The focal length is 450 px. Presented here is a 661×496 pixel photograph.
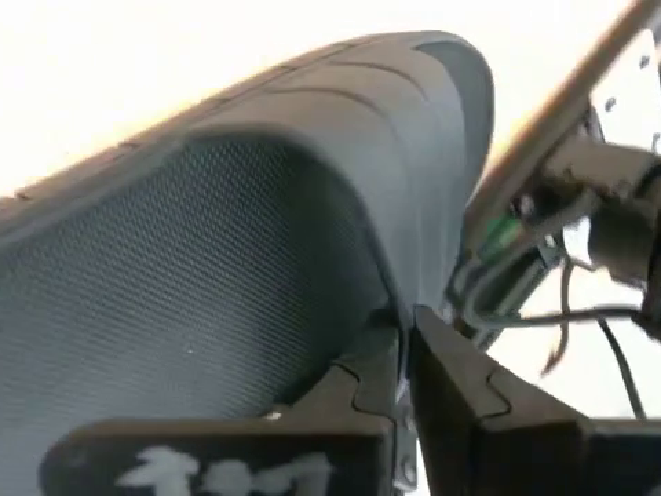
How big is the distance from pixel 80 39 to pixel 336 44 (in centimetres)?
8.2

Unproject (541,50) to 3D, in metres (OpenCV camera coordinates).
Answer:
(0.108, -0.101, 0.218)

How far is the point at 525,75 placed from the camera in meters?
0.219

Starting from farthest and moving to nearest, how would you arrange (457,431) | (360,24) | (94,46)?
1. (360,24)
2. (94,46)
3. (457,431)

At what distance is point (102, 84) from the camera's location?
139 mm

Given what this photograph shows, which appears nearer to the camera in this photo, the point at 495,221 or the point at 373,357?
the point at 373,357

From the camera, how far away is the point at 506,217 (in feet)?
0.754

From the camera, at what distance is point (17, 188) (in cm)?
13.8

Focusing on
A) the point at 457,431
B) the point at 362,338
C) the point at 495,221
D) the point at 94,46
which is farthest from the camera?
the point at 495,221

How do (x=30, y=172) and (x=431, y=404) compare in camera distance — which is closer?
(x=431, y=404)

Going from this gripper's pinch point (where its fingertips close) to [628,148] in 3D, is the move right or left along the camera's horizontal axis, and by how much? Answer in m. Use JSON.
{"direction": "right", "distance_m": 0.120}

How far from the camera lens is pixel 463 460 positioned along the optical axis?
2.41 inches

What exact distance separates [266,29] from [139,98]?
49 mm

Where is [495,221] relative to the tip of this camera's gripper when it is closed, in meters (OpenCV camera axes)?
(0.070, -0.033, 0.120)

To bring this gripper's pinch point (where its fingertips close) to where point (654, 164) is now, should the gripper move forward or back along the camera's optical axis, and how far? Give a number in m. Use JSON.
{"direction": "forward", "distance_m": 0.071}

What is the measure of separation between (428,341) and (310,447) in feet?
0.171

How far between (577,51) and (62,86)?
0.242 meters

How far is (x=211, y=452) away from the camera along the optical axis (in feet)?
0.114

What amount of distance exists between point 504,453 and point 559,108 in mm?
237

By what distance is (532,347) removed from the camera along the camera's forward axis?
31.2cm

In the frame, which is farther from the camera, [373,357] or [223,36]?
[223,36]

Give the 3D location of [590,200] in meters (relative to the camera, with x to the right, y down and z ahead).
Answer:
(0.118, -0.022, 0.193)

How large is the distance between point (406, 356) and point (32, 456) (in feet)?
0.410

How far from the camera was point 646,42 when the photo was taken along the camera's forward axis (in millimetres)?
227

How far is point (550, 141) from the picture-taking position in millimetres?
222

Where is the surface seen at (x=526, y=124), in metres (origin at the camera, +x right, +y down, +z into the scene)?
(0.106, -0.067, 0.232)

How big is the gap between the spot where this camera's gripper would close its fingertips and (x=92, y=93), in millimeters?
115
